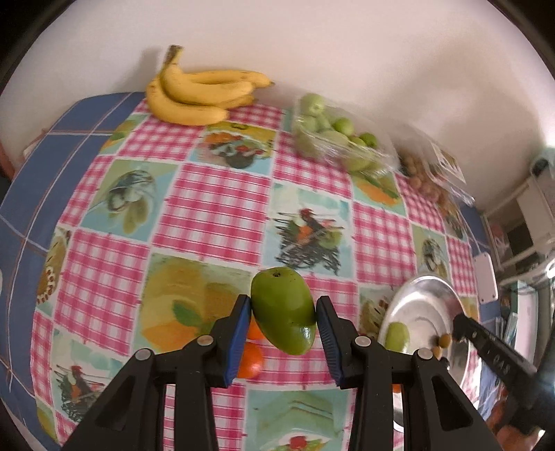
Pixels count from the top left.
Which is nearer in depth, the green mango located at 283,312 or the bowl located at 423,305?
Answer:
the green mango
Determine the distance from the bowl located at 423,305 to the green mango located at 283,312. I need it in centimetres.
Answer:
about 27.5 cm
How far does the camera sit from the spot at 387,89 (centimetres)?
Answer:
about 29.5 cm
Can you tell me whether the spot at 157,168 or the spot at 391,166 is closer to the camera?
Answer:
the spot at 157,168
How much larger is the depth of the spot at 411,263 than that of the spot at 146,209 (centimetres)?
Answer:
about 7.5 cm
